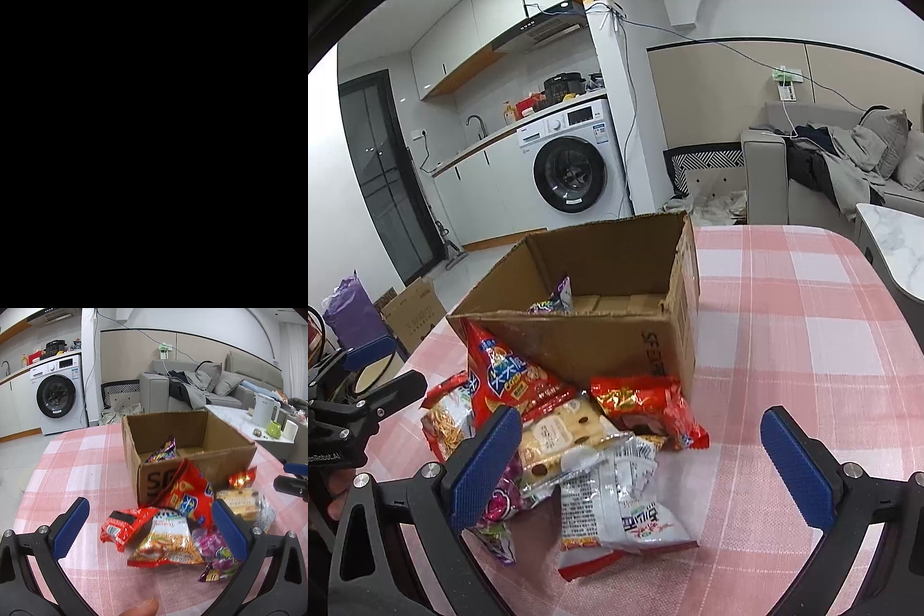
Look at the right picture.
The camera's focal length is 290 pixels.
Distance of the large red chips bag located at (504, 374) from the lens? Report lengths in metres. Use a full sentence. In camera coordinates, the large red chips bag located at (504, 374) has a depth of 0.200 metres.
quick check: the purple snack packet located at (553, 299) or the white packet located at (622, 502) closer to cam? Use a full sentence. Of the white packet located at (622, 502) and the purple snack packet located at (553, 299), the one nearer the lens is the white packet.
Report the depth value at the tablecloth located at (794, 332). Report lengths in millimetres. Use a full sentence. The estimated depth of the tablecloth located at (794, 332) from the camera is 260 millimetres.
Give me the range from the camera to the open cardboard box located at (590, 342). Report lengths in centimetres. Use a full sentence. Relative to the camera, the open cardboard box located at (590, 342) sits at a depth of 19.0 centimetres.
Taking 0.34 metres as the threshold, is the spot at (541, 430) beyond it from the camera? no
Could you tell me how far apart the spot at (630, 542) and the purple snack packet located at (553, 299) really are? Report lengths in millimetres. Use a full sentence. The 3D distance between the spot at (630, 542) and the purple snack packet located at (553, 299) comes to 224 millimetres.
